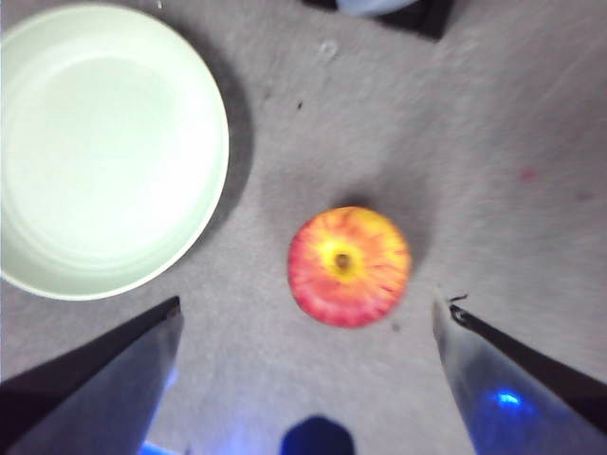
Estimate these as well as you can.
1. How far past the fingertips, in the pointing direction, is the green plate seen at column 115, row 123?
8.0 inches
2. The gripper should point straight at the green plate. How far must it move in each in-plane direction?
Left 5.6 inches and up 1.1 inches
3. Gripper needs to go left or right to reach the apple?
Right
